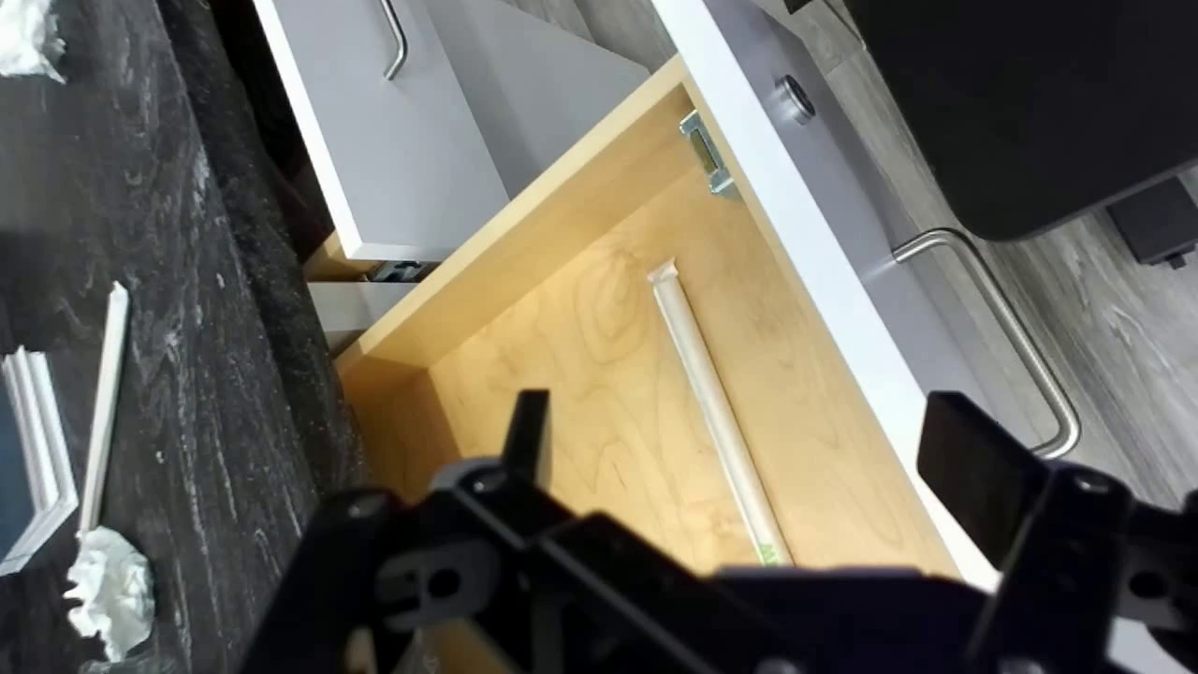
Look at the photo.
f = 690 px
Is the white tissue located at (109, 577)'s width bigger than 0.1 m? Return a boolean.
False
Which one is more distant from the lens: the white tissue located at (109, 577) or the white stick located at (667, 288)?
The white tissue
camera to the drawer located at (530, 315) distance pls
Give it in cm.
48.3 cm
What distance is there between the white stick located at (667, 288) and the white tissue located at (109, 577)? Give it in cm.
46.0 cm
